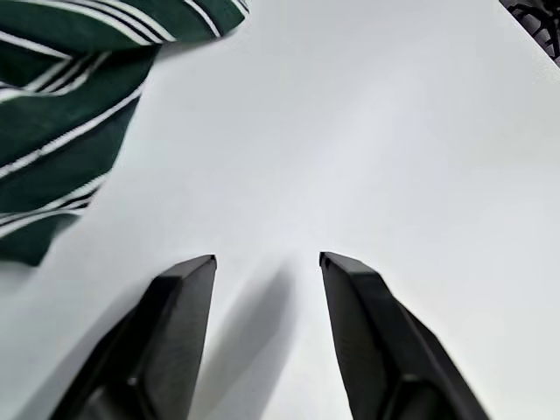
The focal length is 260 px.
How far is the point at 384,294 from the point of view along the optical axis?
6.7cm

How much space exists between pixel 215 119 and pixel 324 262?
97 mm

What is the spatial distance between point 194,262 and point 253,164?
7.0 cm

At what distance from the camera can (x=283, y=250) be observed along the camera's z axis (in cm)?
13.0

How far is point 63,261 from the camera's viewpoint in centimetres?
10.0

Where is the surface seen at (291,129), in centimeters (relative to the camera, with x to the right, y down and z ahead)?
(0.9, -5.9, 15.5)

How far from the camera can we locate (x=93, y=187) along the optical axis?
0.111 metres

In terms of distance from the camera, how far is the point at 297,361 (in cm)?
11.5

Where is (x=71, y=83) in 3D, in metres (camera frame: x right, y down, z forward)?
(-0.090, -0.065, 0.116)

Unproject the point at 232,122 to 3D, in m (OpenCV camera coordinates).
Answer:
(-0.024, -0.058, 0.144)

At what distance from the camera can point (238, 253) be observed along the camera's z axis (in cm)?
12.3

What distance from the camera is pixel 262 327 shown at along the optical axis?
115mm

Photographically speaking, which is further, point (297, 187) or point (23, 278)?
point (297, 187)

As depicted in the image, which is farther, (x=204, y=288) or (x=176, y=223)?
(x=176, y=223)

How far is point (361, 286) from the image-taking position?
0.227 ft

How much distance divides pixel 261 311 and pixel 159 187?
0.236 feet

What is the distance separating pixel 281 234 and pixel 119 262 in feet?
0.232

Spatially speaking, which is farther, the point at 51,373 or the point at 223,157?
the point at 223,157

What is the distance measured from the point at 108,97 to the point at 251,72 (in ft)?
0.259

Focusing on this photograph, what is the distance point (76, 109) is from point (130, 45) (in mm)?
43

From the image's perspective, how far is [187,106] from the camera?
138 millimetres
